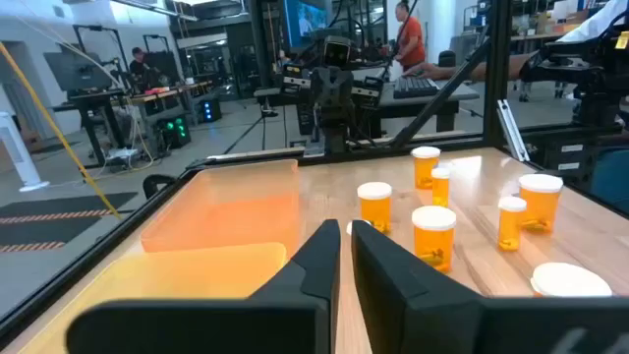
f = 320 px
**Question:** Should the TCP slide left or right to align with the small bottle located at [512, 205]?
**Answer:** right

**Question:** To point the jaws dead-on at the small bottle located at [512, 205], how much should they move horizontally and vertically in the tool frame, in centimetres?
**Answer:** right 20.7, down 9.1

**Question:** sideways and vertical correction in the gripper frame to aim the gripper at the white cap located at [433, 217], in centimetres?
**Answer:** right 11.3, down 9.7

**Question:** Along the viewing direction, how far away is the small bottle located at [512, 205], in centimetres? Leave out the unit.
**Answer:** 35.3

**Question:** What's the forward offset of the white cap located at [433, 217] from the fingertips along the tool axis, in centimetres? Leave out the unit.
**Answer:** 20.7

